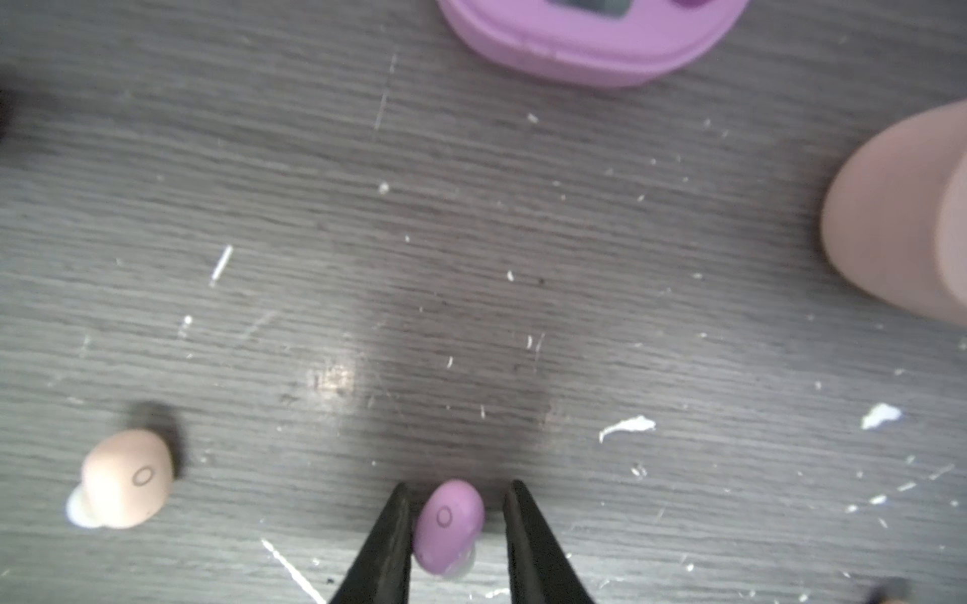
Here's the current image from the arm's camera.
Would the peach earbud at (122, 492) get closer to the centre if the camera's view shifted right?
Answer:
no
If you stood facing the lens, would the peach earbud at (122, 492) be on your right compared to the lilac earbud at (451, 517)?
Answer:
yes
